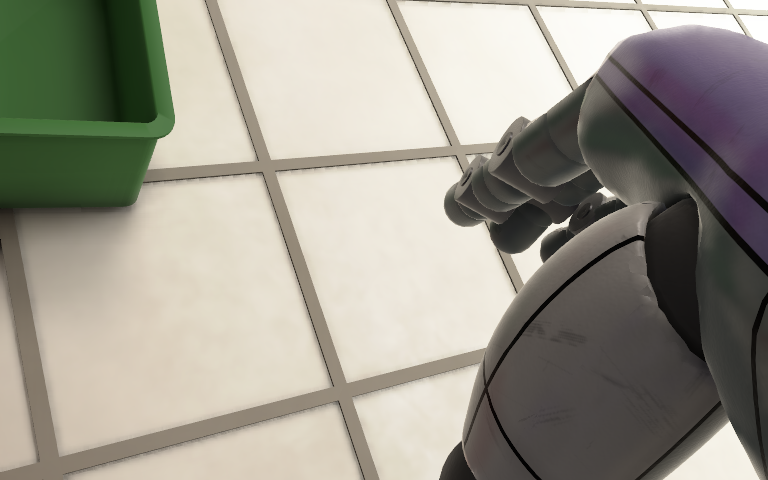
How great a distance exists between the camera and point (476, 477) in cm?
10.4

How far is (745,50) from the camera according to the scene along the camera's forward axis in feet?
0.340

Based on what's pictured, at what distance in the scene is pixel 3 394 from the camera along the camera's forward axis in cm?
68.6

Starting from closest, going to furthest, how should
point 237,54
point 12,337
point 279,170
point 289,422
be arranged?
point 12,337, point 289,422, point 279,170, point 237,54

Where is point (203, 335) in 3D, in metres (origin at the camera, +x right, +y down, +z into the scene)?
(-0.194, 0.102, 0.791)

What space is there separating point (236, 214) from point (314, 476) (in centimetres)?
31.6

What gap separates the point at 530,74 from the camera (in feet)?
4.063

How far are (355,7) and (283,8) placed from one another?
0.404 feet

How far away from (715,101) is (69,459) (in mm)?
708

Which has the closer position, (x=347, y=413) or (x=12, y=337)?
(x=12, y=337)

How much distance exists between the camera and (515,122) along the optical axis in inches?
7.07

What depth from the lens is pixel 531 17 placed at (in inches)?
51.92

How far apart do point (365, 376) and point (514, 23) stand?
2.424 feet

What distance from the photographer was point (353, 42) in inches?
43.39

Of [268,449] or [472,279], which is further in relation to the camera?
[472,279]

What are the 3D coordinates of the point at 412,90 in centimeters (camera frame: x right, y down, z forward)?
(4.3, -22.4, 110.4)

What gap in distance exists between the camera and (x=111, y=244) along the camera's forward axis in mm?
798

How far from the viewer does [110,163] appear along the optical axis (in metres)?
0.735

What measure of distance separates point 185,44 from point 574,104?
35.78 inches

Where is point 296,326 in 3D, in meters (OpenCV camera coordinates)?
(-0.100, 0.099, 0.840)

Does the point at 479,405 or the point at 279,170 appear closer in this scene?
the point at 479,405

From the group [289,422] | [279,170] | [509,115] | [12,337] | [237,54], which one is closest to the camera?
[12,337]

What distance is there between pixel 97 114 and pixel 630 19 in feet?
3.450
